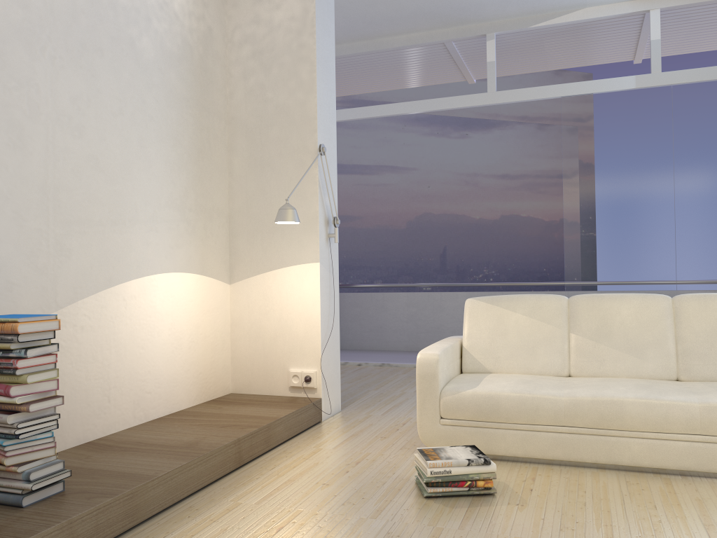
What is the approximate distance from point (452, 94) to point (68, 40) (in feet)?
33.0

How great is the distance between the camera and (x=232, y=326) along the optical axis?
4473mm

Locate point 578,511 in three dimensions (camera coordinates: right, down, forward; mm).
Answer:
(908, 1004, 2569)

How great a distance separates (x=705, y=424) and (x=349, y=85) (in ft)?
20.9

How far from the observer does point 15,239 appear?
2799 mm

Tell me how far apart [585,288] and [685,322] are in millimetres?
2599

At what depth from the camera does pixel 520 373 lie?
148 inches

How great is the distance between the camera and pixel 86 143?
127 inches

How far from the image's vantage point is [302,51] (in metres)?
4.30

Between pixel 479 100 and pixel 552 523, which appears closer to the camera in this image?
pixel 552 523

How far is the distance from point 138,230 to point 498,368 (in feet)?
7.51

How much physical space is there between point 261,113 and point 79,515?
2978 millimetres

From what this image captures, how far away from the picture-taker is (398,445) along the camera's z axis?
3.62m

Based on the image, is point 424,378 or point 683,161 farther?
point 683,161

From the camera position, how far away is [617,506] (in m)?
2.62

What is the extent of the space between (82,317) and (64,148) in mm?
850

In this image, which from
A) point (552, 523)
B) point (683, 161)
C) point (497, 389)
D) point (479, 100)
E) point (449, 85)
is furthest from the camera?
point (449, 85)

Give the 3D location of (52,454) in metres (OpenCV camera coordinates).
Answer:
(-1.19, 0.73, 2.42)

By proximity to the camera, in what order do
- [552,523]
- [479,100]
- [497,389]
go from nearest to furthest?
[552,523] → [497,389] → [479,100]

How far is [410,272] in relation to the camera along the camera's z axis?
11467 millimetres

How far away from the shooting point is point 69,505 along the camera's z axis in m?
2.29

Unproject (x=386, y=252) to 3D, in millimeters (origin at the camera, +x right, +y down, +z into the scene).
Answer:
(517, -300, 11312)

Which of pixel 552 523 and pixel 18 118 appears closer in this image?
pixel 552 523
